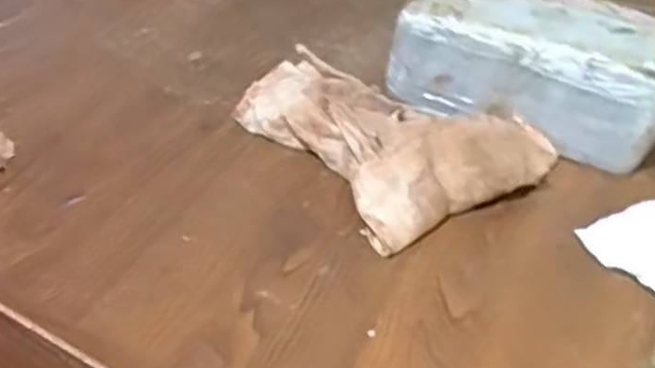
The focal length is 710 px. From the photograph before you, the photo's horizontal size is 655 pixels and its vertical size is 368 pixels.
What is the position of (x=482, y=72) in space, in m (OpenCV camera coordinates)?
(0.138, -0.100, 0.663)

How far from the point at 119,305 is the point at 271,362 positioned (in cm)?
11.9

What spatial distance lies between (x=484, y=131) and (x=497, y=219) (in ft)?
0.24

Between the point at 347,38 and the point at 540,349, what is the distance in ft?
1.56

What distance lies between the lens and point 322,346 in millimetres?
470

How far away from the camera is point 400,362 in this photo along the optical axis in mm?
466

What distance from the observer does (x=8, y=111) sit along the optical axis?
0.68m

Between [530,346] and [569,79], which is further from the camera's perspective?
[569,79]

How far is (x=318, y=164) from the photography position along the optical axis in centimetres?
63.3

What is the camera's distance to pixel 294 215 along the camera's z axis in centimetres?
57.4

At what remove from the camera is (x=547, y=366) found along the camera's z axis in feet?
1.56

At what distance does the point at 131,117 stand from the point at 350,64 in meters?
0.27

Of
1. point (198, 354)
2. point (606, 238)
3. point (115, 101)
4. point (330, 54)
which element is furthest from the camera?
point (330, 54)

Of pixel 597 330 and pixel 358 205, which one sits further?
pixel 358 205

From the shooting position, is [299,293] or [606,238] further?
[606,238]

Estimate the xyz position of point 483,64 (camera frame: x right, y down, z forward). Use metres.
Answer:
(0.138, -0.107, 0.663)

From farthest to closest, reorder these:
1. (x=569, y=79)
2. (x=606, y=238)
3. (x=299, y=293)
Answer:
(x=569, y=79)
(x=606, y=238)
(x=299, y=293)

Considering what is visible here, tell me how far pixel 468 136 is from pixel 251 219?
0.619ft

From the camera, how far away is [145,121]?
0.68 meters

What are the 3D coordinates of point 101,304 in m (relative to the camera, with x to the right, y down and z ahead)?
(-0.161, 0.086, 0.486)

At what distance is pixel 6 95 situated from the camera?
0.70m

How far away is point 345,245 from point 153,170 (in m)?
0.19

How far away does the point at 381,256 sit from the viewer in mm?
546
